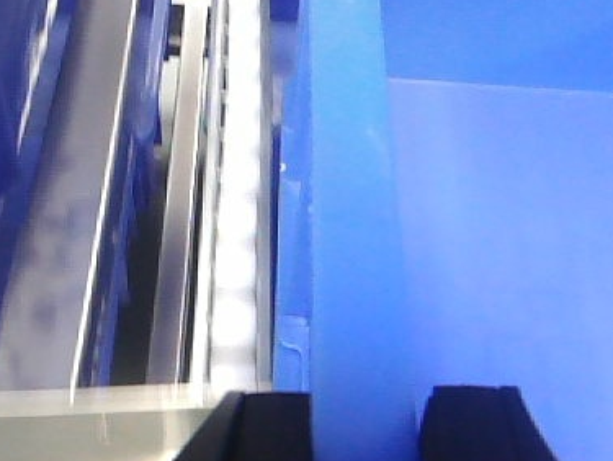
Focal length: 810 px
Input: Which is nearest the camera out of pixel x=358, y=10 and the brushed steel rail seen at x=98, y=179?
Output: Pixel x=358, y=10, by the look of it.
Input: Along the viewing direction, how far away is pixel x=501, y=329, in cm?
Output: Close to 30.8 cm.
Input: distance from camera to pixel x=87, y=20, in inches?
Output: I'd say 20.7 in.
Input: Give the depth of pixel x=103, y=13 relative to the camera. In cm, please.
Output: It's about 52.9 cm away.
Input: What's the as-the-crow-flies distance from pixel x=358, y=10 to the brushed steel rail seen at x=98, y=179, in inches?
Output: About 10.9 in.
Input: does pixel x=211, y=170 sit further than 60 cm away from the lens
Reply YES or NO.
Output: NO
